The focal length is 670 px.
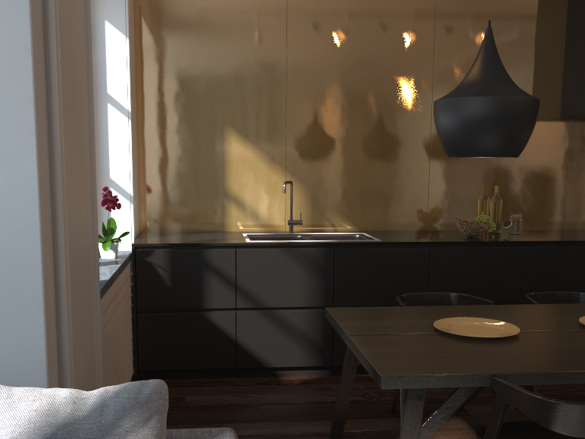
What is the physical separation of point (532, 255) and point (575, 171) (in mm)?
1106

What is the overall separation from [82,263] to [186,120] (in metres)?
2.34

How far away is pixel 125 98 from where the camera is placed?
4267mm

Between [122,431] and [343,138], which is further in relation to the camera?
[343,138]

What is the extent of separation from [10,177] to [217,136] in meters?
2.93

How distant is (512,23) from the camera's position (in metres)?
5.03

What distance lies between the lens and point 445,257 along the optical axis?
438 centimetres

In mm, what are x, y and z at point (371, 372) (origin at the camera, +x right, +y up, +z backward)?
(281, -544, -2360)

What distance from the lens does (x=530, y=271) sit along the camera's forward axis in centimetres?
446

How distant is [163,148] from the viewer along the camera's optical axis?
188 inches

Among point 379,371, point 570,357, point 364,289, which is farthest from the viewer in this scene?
point 364,289

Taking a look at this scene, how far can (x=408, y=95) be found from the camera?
4976mm

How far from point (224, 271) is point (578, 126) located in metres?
2.93

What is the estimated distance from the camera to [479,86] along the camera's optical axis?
267 cm

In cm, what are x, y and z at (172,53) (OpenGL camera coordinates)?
(-84, 116, -474)

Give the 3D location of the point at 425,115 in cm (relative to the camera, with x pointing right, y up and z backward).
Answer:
(97, 76, -500)

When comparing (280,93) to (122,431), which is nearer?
(122,431)

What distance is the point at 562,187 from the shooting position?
17.0 ft

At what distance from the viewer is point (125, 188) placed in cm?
431

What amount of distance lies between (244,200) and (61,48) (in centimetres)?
281

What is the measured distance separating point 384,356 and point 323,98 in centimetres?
280

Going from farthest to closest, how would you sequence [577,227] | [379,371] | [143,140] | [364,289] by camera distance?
[577,227], [143,140], [364,289], [379,371]

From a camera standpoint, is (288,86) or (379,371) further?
(288,86)
